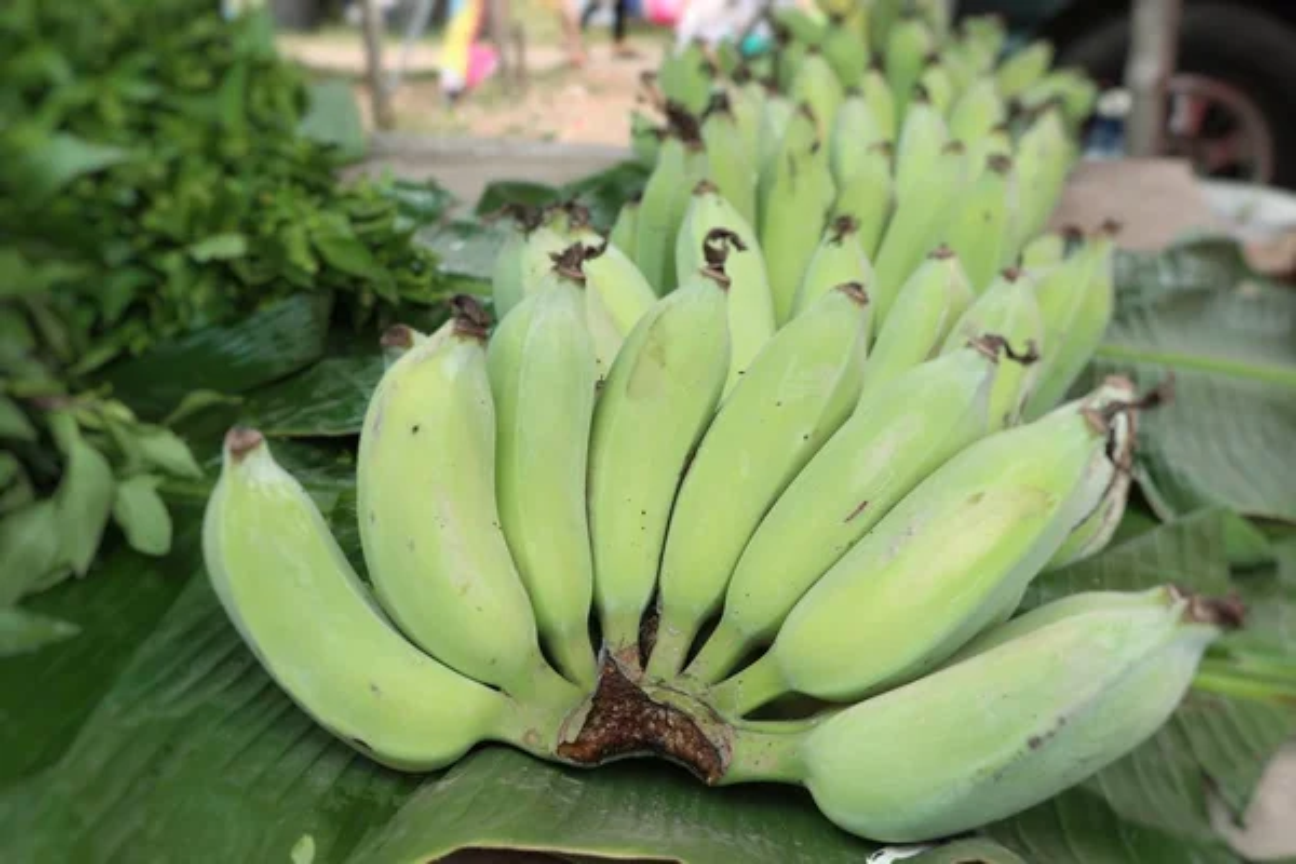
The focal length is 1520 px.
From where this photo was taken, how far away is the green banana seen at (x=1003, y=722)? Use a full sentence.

The distance from the camera to the green banana seen at (x=1003, y=722) is 408 millimeters.

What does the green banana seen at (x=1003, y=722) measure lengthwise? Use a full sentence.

The physical length of the green banana seen at (x=1003, y=722) comes to roughly 135 millimeters.

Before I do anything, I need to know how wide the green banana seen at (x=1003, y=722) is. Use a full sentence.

A gripper closing on the green banana seen at (x=1003, y=722) needs an opening of about 42 millimeters.

